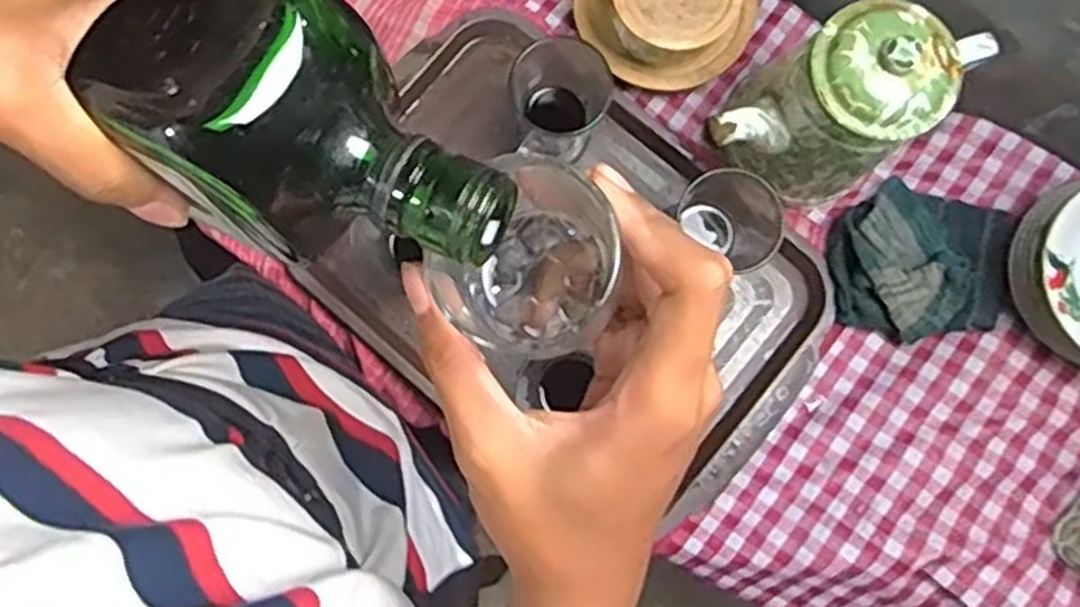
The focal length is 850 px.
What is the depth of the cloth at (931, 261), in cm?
70.5
